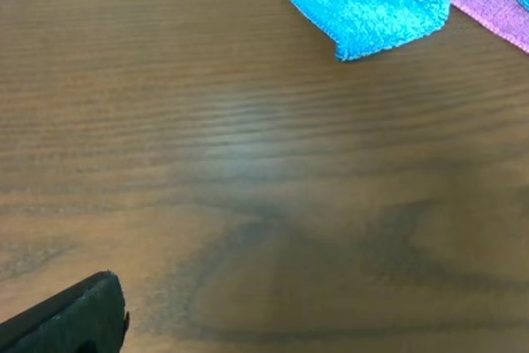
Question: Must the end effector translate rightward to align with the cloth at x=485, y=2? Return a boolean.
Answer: True

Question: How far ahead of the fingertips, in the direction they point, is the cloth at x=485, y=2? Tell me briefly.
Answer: Close to 0.205 m.

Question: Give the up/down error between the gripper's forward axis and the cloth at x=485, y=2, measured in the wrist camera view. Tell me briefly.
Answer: Go 0.041 m up.

